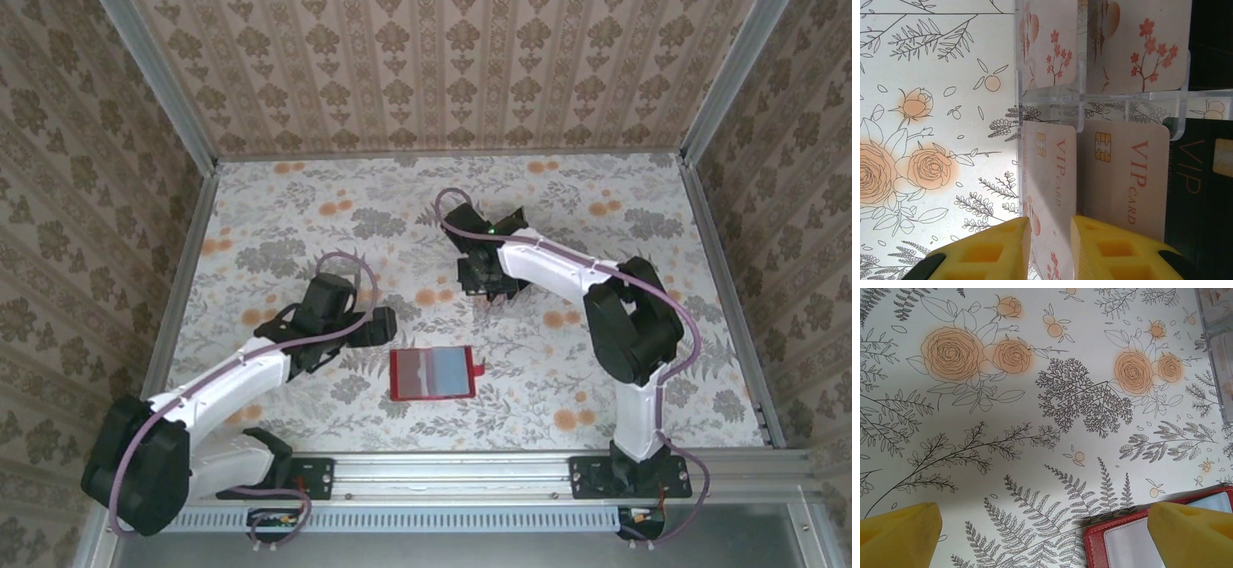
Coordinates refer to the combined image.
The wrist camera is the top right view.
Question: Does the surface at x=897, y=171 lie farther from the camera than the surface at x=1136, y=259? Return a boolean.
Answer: True

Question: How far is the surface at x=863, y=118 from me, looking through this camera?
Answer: 0.135 m.

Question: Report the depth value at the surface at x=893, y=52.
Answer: 0.130 m.

